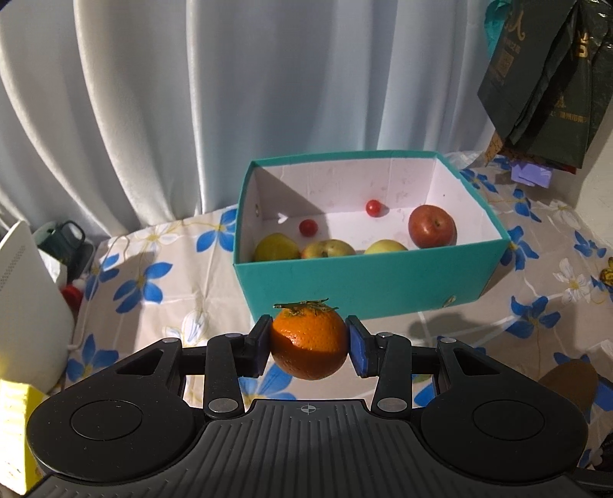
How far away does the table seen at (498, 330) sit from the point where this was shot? 0.287 metres
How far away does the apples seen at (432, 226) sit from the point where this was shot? 0.357 metres
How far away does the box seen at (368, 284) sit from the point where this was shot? 0.269 metres
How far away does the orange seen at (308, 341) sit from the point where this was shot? 0.124 metres
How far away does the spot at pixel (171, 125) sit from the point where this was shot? 0.359 metres
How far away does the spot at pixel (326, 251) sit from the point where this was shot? 0.320 metres
